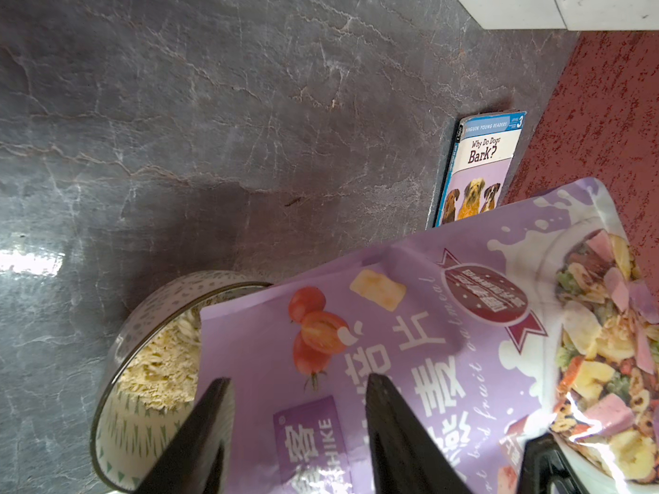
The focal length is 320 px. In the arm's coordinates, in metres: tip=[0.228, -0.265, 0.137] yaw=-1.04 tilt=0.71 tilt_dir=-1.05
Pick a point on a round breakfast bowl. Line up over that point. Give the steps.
Round breakfast bowl: at (132, 431)
Where the gripper would land: (153, 225)
Error right in the image ~ -0.042 m
Error up in the image ~ -0.083 m
Image right, in the arm's axes = (cos(yaw), sin(yaw)) = (cos(-1.04), sin(-1.04)) = (0.506, -0.862)
Image up, in the arm's axes = (-sin(yaw), cos(yaw)) = (0.862, 0.506)
Move = error right * image right + error up * image up = -0.042 * (0.506, -0.862) + (-0.083) * (0.862, 0.506) = (-0.093, -0.006) m
Target = tip + move = (0.228, -0.265) + (-0.093, -0.006) = (0.135, -0.271) m
Length of the move = sqrt((-0.093)**2 + (-0.006)**2) = 0.093 m
Already lined up (within 0.02 m)? 0.093 >= 0.02, so no
